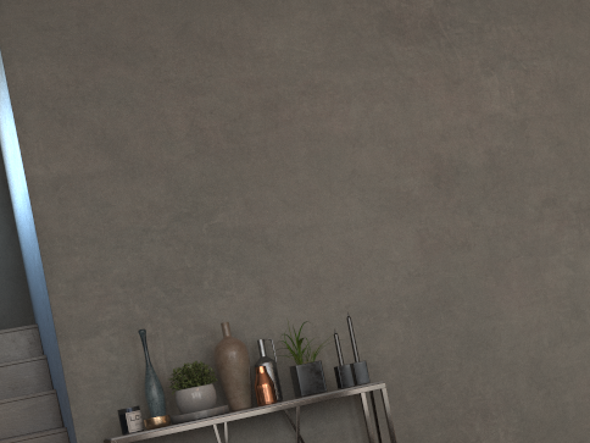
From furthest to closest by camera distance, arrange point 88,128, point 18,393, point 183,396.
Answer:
point 18,393, point 88,128, point 183,396

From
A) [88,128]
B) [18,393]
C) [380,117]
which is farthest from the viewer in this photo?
[18,393]

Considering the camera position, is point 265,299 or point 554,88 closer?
point 265,299

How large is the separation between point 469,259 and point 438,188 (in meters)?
0.35

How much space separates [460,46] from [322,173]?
92 centimetres

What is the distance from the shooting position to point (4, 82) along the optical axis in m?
4.64

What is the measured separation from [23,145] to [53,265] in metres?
0.49

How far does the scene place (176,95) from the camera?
183 inches

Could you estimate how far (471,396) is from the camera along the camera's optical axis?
4.74m

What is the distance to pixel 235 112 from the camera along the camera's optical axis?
185 inches

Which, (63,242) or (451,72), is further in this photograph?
(451,72)

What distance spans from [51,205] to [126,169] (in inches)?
13.1

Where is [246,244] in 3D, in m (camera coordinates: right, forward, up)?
(-0.20, 4.61, -0.10)

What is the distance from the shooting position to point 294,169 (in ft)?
15.5

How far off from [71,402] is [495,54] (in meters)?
2.48

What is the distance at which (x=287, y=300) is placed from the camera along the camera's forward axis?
15.1 feet

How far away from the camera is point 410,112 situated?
4909 millimetres

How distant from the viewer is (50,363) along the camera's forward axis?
5141 millimetres

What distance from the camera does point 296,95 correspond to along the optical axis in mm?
4781

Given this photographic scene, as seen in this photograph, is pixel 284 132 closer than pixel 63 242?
No

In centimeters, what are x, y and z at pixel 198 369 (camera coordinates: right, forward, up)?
(-37, 419, -57)

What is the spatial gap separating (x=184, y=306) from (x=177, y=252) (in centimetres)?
23

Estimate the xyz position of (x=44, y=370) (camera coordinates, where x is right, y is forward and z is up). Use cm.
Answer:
(-122, 537, -73)
